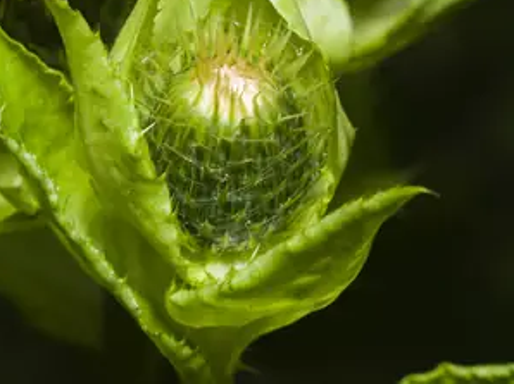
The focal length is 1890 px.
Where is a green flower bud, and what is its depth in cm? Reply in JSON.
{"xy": [237, 130], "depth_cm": 10.3}
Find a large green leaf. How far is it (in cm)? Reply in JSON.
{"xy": [112, 133], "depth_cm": 10.1}
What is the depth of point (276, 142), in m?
0.104
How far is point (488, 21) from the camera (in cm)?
15.4
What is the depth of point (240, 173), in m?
0.104
